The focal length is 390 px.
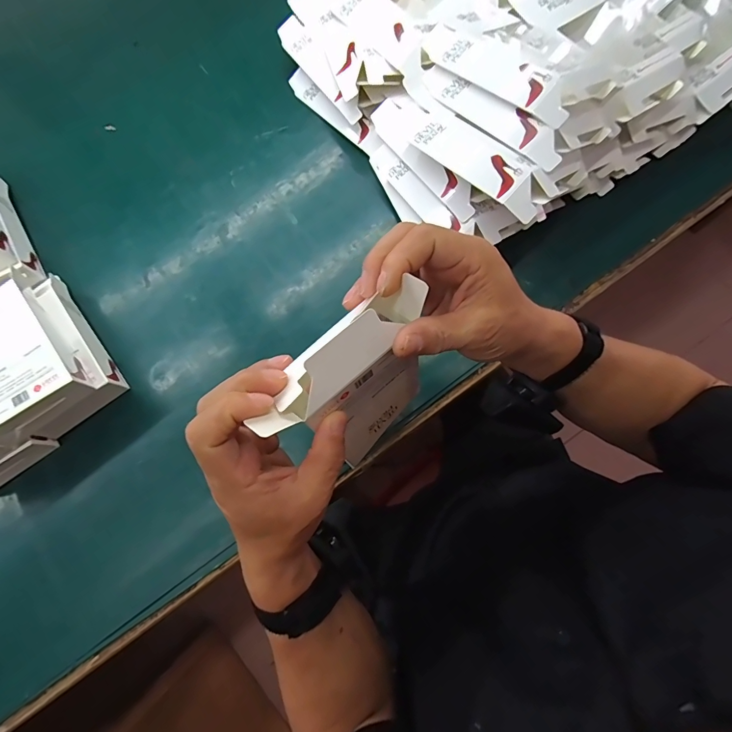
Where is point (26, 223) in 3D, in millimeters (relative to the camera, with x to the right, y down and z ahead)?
(-457, -191, 519)

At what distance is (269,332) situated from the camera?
18.15 inches

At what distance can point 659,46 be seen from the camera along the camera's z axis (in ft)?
1.403

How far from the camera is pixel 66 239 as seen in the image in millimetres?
511

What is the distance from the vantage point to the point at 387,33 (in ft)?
1.517

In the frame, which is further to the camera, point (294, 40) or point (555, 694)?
point (294, 40)

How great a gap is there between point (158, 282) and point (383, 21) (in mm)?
420

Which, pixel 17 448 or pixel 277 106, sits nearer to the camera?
pixel 17 448

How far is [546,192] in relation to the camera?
0.375 m

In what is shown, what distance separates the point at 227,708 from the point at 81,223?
0.991 meters

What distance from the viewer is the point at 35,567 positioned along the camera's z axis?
0.400 metres

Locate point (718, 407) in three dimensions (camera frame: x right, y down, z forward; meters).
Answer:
(0.292, 0.035, 0.319)

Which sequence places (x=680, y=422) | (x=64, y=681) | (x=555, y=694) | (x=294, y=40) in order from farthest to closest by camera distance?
(x=294, y=40), (x=64, y=681), (x=680, y=422), (x=555, y=694)

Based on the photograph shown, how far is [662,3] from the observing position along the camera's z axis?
471mm

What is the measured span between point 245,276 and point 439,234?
31.5 cm

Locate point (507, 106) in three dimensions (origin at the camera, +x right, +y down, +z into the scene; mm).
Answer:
(144, -265, 395)

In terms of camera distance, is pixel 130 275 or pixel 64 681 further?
pixel 130 275

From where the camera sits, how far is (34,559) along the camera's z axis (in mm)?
403

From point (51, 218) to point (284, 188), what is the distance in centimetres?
32.0

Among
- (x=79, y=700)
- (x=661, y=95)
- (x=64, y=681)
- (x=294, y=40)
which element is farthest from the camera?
(x=79, y=700)

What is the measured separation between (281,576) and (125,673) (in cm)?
72.7

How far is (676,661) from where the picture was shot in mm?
166

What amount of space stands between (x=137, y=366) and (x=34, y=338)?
0.324 feet
